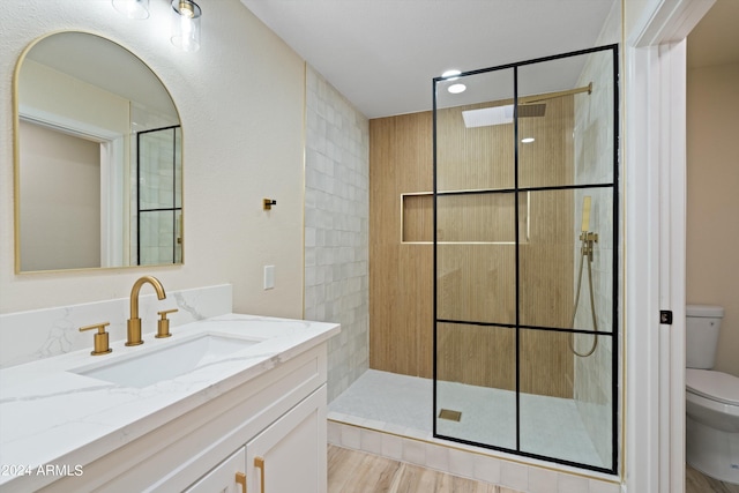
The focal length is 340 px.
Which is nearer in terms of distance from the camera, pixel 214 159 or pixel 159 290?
pixel 159 290

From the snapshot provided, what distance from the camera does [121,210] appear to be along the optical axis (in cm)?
118

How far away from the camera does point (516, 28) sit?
73.2 inches

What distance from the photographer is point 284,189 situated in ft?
6.63

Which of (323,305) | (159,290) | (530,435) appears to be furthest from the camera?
(323,305)

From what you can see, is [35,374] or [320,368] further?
[320,368]

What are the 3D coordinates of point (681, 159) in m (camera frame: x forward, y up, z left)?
(1.38, 0.35, -1.26)

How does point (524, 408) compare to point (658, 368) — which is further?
point (524, 408)

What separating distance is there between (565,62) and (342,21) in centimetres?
121

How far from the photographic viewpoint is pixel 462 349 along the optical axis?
210cm

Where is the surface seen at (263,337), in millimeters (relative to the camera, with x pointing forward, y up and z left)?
(1144, -306, 354)

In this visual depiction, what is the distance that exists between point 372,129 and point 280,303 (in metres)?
1.98

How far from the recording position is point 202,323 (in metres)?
1.36

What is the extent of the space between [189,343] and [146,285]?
278mm

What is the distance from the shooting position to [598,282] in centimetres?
180

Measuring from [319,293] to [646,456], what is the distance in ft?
6.14

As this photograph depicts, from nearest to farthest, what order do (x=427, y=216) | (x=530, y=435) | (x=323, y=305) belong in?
1. (x=530, y=435)
2. (x=323, y=305)
3. (x=427, y=216)

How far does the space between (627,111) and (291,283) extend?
1894 millimetres

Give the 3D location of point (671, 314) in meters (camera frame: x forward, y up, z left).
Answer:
(1.38, -0.28, -1.22)

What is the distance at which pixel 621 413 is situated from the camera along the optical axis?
5.33 feet

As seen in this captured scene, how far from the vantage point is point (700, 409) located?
5.93ft

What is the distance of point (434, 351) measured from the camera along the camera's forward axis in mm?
2131

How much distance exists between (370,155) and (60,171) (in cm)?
249
